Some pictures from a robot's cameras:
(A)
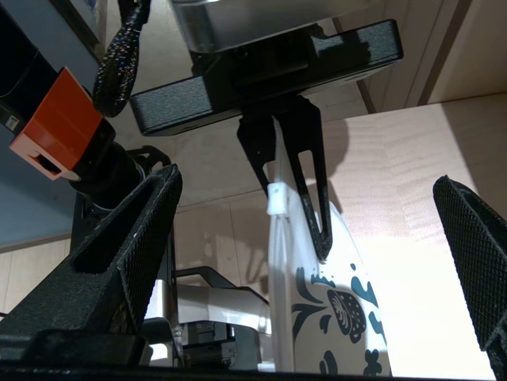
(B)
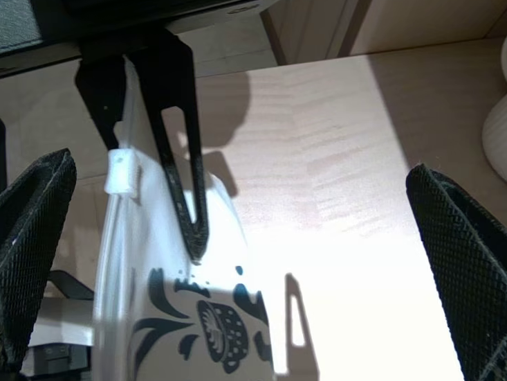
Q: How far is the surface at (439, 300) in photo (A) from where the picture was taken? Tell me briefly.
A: I'd estimate 29.3 cm.
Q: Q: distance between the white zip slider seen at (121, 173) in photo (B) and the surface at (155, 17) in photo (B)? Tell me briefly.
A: About 5.6 cm, straight-line.
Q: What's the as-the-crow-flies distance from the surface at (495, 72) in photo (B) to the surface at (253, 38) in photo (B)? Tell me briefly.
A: Straight line: 108.2 cm.
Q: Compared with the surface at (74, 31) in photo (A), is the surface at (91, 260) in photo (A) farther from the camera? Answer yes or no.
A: No
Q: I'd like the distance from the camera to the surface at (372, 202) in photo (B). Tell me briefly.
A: Approximately 35.1 cm.
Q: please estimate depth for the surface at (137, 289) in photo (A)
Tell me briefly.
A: It's roughly 8.6 cm from the lens.
